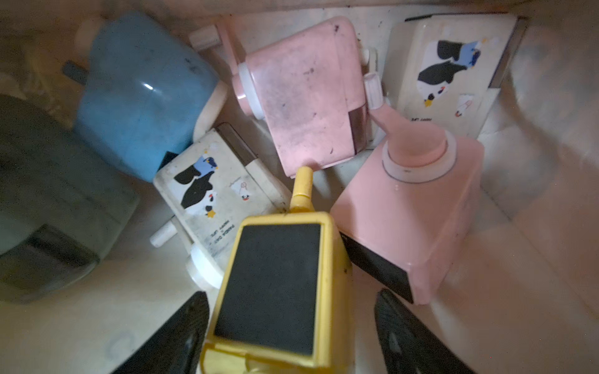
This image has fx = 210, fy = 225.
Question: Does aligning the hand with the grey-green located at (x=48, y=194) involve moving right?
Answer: No

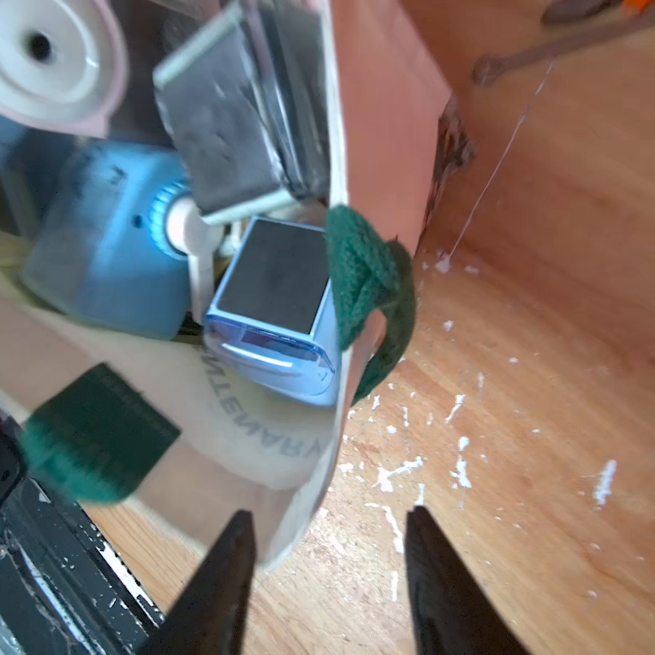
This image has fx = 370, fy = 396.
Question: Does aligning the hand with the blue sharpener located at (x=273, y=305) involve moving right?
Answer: No

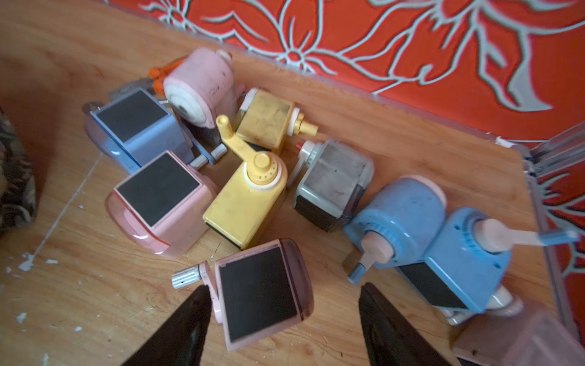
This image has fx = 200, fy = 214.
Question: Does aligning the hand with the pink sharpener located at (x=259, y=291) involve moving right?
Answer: No

